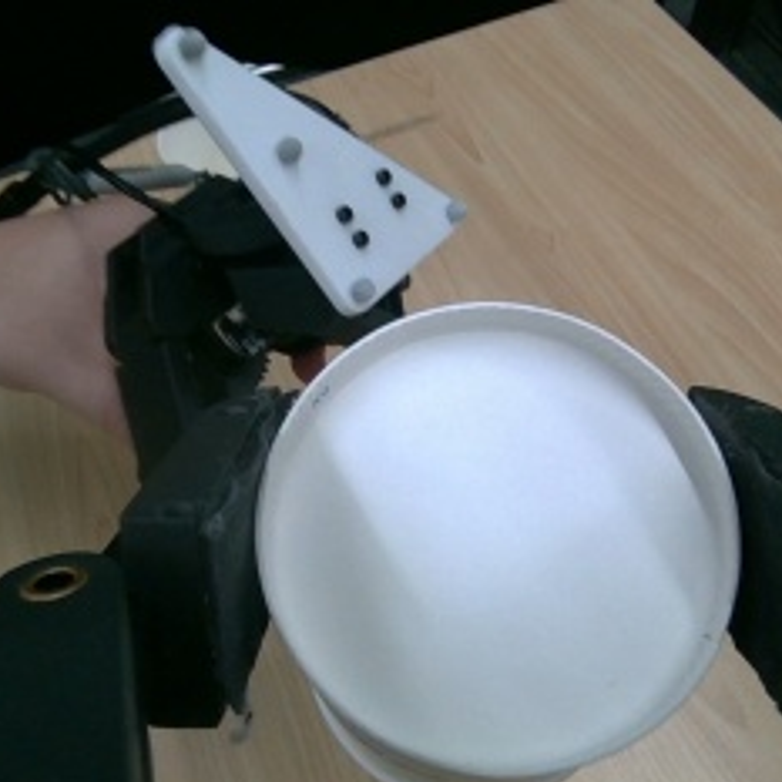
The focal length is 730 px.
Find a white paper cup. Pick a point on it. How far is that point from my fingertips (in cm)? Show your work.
Where the fingertips would meet: pixel (482, 444), depth ≈ 11.2 cm
White paper cup: pixel (498, 511), depth ≈ 8.3 cm
Ahead = object depth - fingertip depth = 8.3 - 11.2 = -2.9 cm
Right of the fingertips ≈ 0.0 cm
Down from the fingertips ≈ 0.6 cm
Straight-line distance = √(ahead² + right² + down²) = √((-2.9)² + 0.0² + 0.6²) = 3.0 cm
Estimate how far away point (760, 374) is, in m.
0.385
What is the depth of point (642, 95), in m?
0.494
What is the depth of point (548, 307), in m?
0.410
